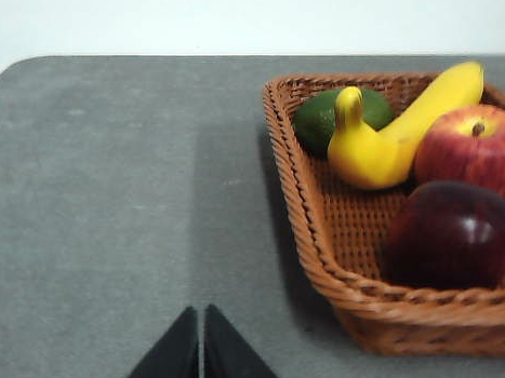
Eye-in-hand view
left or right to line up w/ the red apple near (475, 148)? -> It's right for the red apple near (475, 148).
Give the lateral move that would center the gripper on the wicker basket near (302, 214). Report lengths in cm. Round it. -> Maybe 5 cm right.
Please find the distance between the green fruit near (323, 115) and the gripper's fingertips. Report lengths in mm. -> Distance is 303 mm.
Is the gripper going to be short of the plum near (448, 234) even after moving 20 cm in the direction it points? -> Nope
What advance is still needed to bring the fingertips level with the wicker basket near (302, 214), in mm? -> About 136 mm, forward only.
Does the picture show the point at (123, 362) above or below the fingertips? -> In the picture, the point at (123, 362) is below the fingertips.
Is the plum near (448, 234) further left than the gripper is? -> Nope
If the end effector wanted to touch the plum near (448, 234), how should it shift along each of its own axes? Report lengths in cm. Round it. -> Shift 12 cm right, 3 cm down and 12 cm forward.
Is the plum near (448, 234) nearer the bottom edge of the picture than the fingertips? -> Nope.
